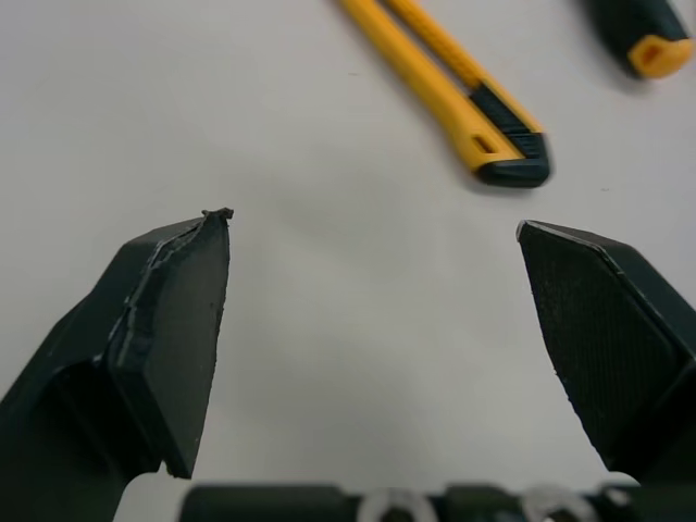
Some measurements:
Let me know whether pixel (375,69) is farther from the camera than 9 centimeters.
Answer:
yes
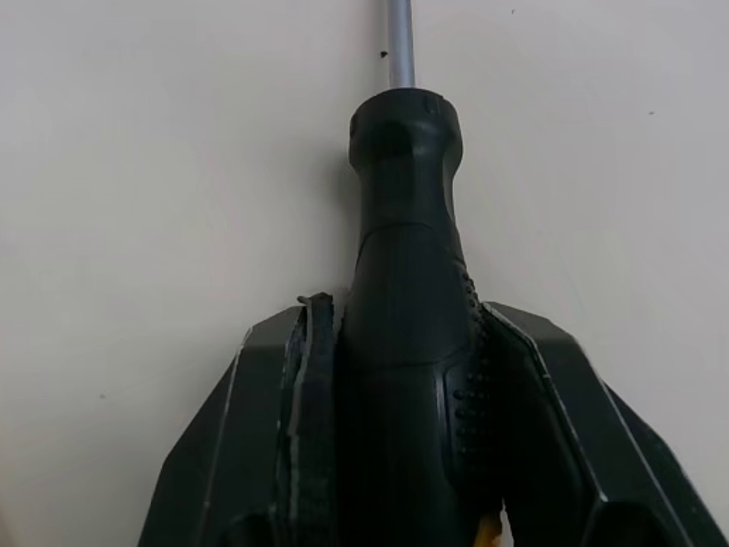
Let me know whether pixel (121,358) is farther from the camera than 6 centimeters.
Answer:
yes
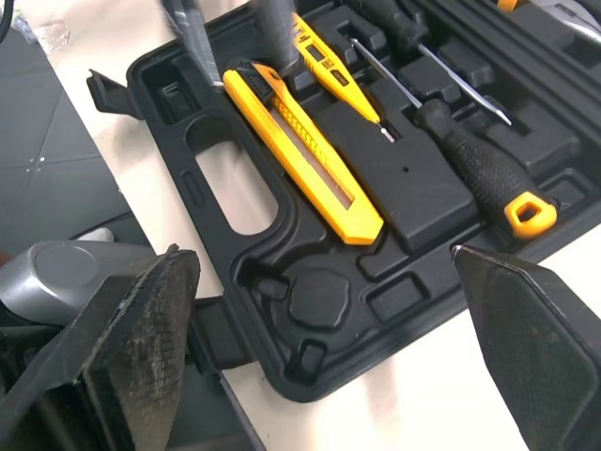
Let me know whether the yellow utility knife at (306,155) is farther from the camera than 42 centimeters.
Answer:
no
